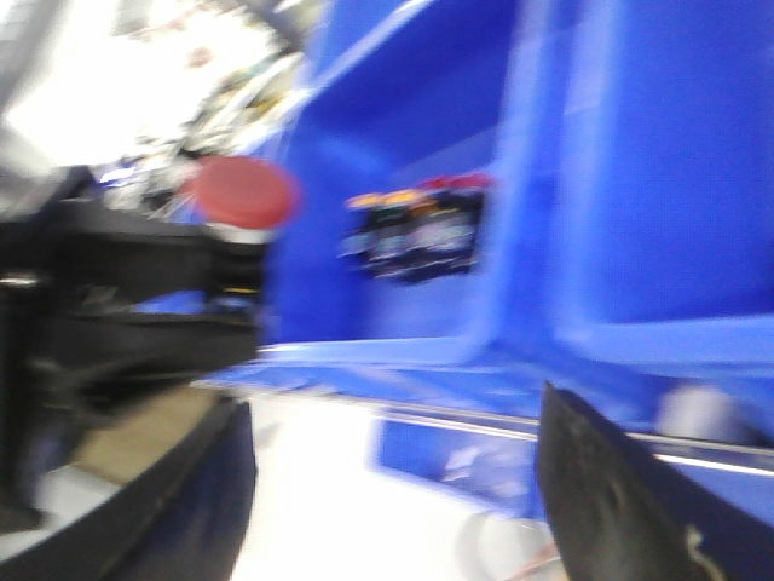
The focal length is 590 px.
Query: how far ahead along the gripper direction is the blue crate located at (654, 180)
Roughly is fine.
Result: Roughly 8 inches ahead of the tips.
Query: Forward gap along the approach axis between gripper tips and the red button located at (246, 191)? Roughly is fine.
Result: 4 inches more.
Query: What horizontal-and-vertical displacement aligns the gripper with the red button located at (246, 191)? Roughly is fine.
Result: Correction is 2 inches to the left and 1 inch up.
